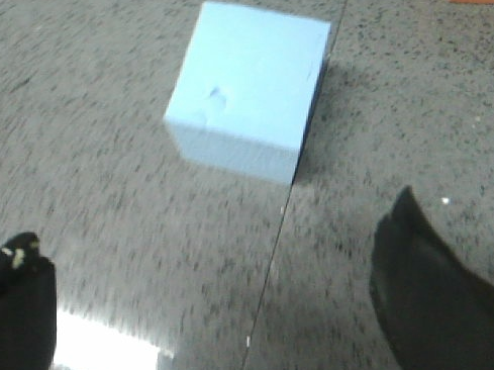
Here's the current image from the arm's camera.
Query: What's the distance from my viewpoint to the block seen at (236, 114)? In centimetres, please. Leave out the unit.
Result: 21.1
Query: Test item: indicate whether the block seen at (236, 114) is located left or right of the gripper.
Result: right
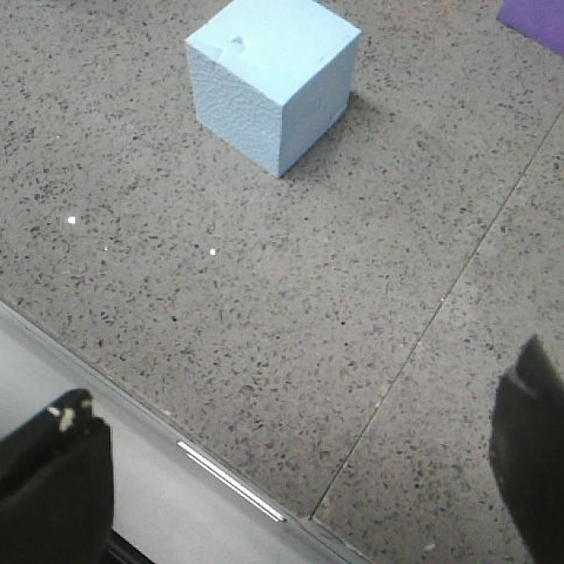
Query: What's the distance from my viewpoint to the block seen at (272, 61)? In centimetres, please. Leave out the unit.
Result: 26.7
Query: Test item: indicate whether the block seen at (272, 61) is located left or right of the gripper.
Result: left
